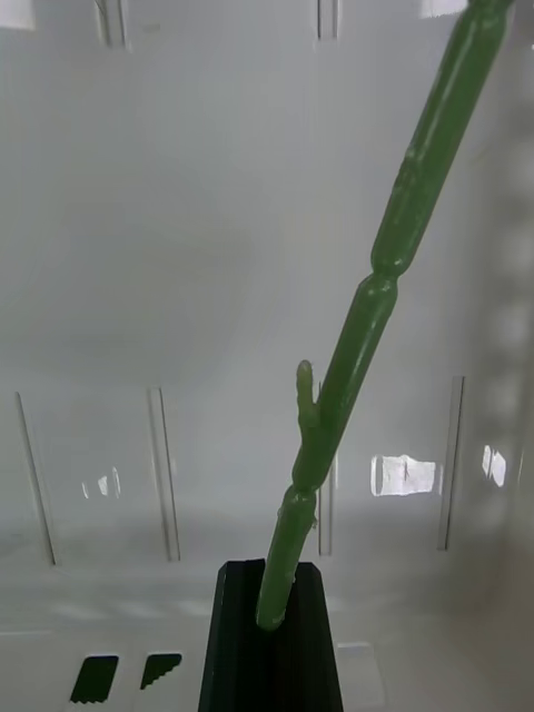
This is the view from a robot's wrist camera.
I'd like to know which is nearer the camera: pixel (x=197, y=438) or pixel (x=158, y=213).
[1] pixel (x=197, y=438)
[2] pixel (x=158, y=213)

2

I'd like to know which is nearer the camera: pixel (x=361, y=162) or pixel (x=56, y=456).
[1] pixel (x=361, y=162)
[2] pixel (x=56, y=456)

1

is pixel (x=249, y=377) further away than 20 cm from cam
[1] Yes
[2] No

2

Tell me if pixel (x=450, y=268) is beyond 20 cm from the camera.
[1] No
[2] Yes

1

